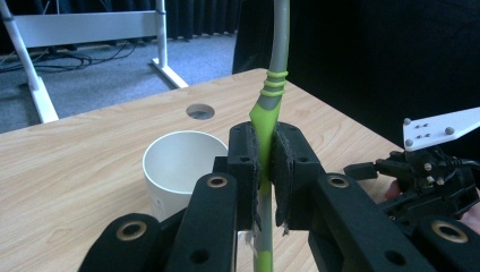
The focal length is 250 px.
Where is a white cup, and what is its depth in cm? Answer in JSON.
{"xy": [179, 155], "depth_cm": 25.1}
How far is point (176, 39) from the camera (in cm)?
237.0
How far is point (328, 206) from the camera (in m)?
0.06
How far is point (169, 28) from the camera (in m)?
2.25
